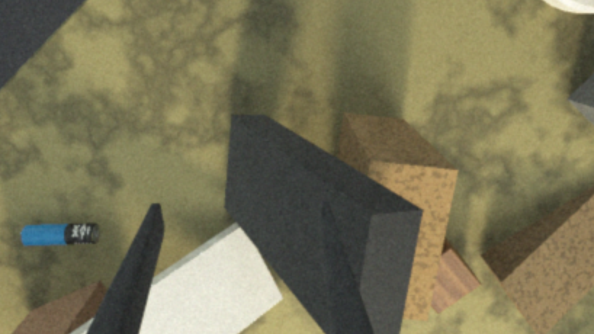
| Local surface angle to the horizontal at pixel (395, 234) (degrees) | 26 |
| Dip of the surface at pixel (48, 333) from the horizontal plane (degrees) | 90 |
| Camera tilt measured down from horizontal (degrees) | 72 |
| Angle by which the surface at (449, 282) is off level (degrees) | 0 |
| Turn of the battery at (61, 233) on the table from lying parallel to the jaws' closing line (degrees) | 2 |
